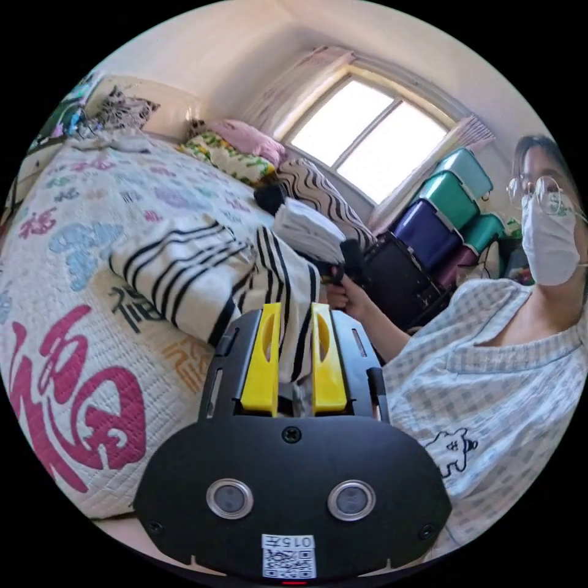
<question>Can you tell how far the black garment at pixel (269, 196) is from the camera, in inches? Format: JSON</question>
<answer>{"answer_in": 29.7}</answer>
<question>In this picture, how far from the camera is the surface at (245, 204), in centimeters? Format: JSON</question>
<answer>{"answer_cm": 66.7}</answer>
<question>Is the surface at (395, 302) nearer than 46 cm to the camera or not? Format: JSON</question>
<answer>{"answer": false}</answer>
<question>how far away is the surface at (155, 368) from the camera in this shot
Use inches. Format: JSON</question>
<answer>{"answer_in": 4.8}</answer>
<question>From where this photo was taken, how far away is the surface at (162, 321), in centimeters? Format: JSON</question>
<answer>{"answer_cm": 15.8}</answer>
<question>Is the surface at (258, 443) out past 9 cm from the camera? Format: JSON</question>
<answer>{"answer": false}</answer>
